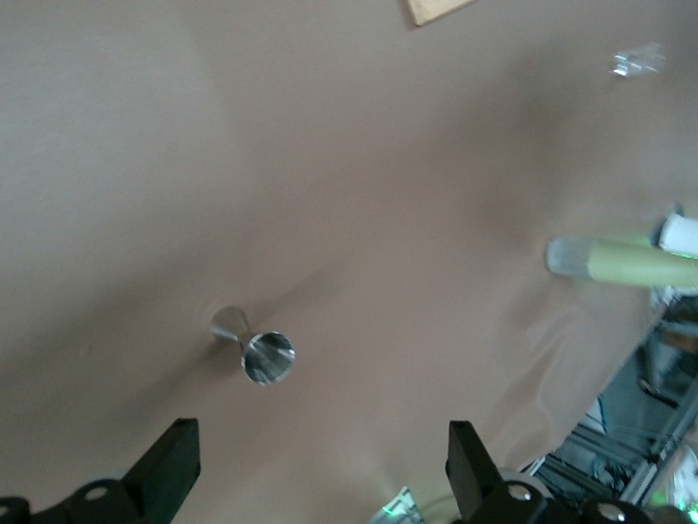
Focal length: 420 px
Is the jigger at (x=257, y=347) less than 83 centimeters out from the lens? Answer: Yes.
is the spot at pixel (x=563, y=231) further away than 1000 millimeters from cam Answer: No.
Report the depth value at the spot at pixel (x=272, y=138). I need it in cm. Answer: 45.9 centimeters.
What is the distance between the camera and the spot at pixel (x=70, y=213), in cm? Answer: 36.6 centimeters.
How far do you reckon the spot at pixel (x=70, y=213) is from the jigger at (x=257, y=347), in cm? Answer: 20.1 centimeters.
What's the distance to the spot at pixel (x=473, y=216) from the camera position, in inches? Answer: 26.0 inches.
